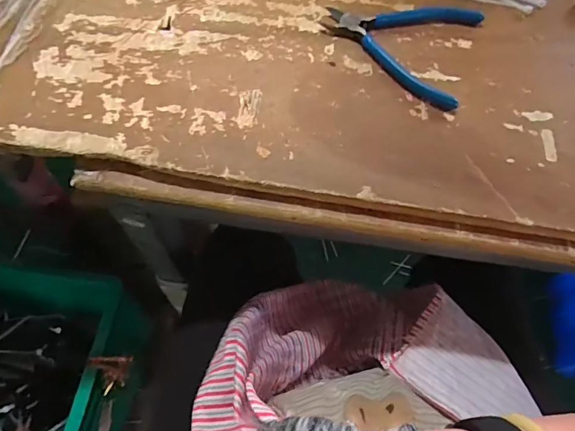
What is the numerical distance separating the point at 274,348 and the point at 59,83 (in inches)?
11.60

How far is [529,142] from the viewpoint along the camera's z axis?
0.35 metres

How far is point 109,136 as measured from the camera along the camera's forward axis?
0.35 metres

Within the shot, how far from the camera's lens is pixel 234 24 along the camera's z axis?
41.2cm

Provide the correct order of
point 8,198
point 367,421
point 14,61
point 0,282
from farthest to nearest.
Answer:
point 8,198
point 0,282
point 14,61
point 367,421

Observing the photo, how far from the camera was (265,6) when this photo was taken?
42.6cm

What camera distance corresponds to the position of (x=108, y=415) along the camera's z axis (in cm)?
66.5

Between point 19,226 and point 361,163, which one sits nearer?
point 361,163

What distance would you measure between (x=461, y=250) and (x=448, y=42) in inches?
7.91

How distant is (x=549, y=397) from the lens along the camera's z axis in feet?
3.12

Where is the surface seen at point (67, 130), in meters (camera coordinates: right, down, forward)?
(-0.177, -0.069, 0.351)

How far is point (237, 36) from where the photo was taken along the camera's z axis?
1.322 ft

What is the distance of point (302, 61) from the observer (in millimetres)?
392

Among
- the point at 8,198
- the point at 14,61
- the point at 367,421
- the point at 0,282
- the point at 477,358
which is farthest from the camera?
the point at 8,198

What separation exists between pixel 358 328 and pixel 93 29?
0.41 meters

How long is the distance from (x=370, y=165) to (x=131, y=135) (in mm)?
192

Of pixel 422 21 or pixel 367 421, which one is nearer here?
pixel 367 421

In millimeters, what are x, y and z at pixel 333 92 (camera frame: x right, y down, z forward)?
(39, -106, 373)

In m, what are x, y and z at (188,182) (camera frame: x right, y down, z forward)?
(-0.079, -0.026, 0.346)

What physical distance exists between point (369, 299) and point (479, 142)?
9.12 inches

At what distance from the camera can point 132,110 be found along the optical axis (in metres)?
0.36

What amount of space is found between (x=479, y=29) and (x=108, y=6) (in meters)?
0.36

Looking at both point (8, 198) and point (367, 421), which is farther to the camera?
point (8, 198)
